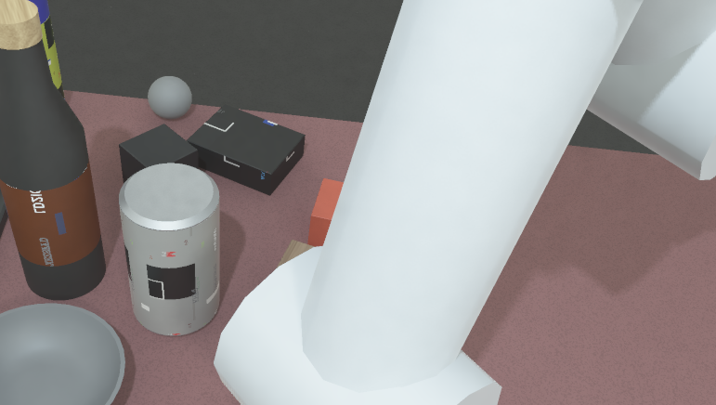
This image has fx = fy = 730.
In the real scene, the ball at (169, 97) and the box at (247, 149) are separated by 0.101 meters, point to point.
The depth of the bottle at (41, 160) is 0.471 meters.
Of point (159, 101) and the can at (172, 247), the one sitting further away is point (159, 101).
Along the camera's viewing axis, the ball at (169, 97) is 0.712 meters out.
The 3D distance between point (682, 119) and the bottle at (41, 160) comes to 0.378 meters.
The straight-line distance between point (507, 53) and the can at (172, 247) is 0.311 meters.
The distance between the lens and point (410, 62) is 0.258 meters.
